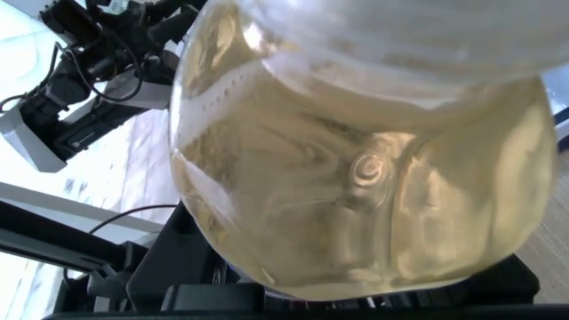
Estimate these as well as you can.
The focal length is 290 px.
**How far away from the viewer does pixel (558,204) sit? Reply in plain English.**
About 29.4 centimeters.

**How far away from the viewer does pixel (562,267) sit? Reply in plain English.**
About 27.3 centimeters.

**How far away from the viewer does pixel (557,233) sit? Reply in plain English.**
About 28.5 centimeters.

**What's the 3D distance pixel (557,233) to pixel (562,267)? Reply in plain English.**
My estimate is 3.2 centimeters.

